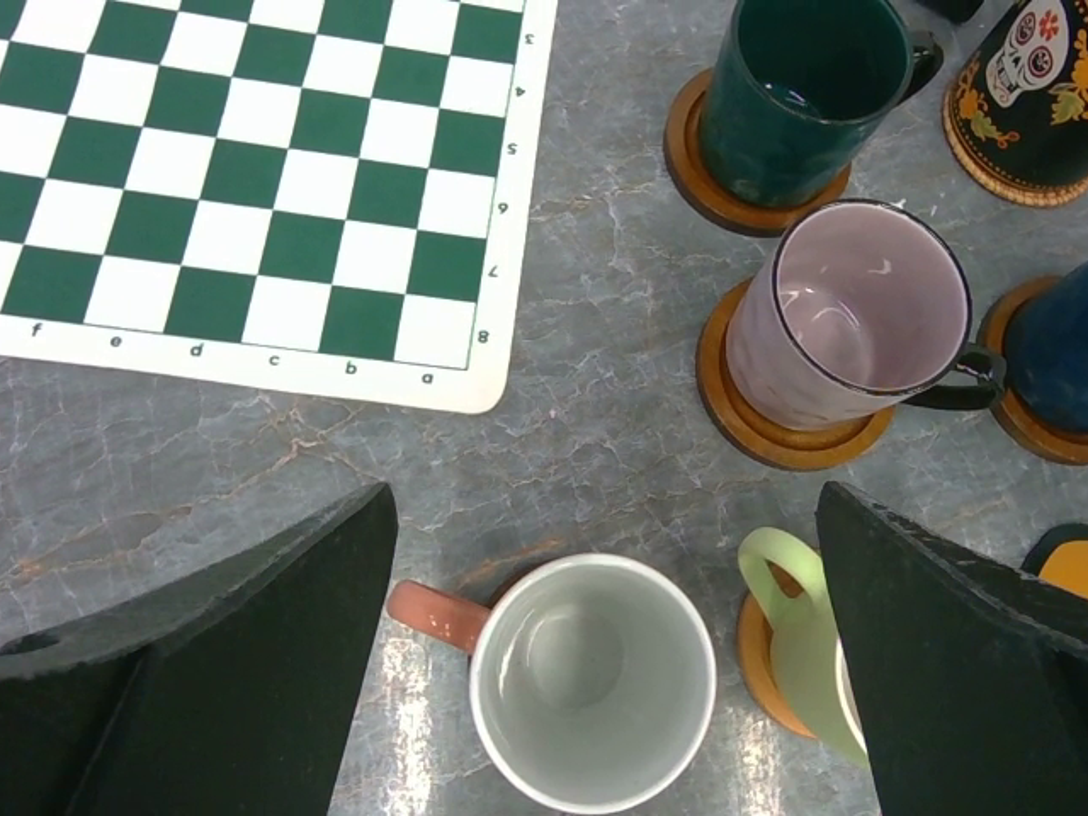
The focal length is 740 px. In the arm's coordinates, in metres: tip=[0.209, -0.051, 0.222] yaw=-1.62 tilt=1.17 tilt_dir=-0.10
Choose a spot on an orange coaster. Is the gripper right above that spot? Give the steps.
Orange coaster: pixel (786, 449)
Spot straight below the gripper: (571, 551)
Error right in the picture: about 0.114 m
Error up in the picture: about 0.061 m
Picture right, in the arm's axes = (cos(yaw), sin(yaw)) = (cos(-1.62), sin(-1.62)) = (-0.049, -0.999)
Picture up, in the arm's axes = (-sin(yaw), cos(yaw)) = (0.999, -0.049)
Move = error right * picture right + error up * picture up = 0.114 * (-0.049, -0.999) + 0.061 * (0.999, -0.049) = (0.055, -0.117) m
New position = tip + move = (0.209, -0.051) + (0.055, -0.117) = (0.264, -0.168) m
Distance to move = sqrt(0.055^2 + (-0.117)^2) = 0.129 m
Lined up (within 0.02 m)? 0.129 >= 0.02, so no
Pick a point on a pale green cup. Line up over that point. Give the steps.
Pale green cup: pixel (806, 653)
Spot straight below the gripper: (571, 551)
Error right in the picture: about 0.093 m
Error up in the picture: about -0.034 m
Picture right, in the arm's axes = (cos(yaw), sin(yaw)) = (cos(-1.62), sin(-1.62)) = (-0.049, -0.999)
Picture up, in the arm's axes = (-sin(yaw), cos(yaw)) = (0.999, -0.049)
Move = error right * picture right + error up * picture up = 0.093 * (-0.049, -0.999) + (-0.034) * (0.999, -0.049) = (-0.039, -0.091) m
New position = tip + move = (0.209, -0.051) + (-0.039, -0.091) = (0.170, -0.142) m
Distance to move = sqrt((-0.039)^2 + (-0.091)^2) = 0.099 m
Lined up before the move (within 0.02 m)? 0.099 >= 0.02, so no
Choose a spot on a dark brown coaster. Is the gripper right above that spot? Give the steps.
Dark brown coaster: pixel (760, 221)
Spot straight below the gripper: (571, 551)
Error right in the picture: about 0.108 m
Error up in the picture: about 0.190 m
Picture right, in the arm's axes = (cos(yaw), sin(yaw)) = (cos(-1.62), sin(-1.62)) = (-0.049, -0.999)
Picture up, in the arm's axes = (-sin(yaw), cos(yaw)) = (0.999, -0.049)
Move = error right * picture right + error up * picture up = 0.108 * (-0.049, -0.999) + 0.190 * (0.999, -0.049) = (0.185, -0.117) m
New position = tip + move = (0.209, -0.051) + (0.185, -0.117) = (0.394, -0.168) m
Distance to move = sqrt(0.185^2 + (-0.117)^2) = 0.219 m
Lined up (within 0.02 m)? 0.219 >= 0.02, so no
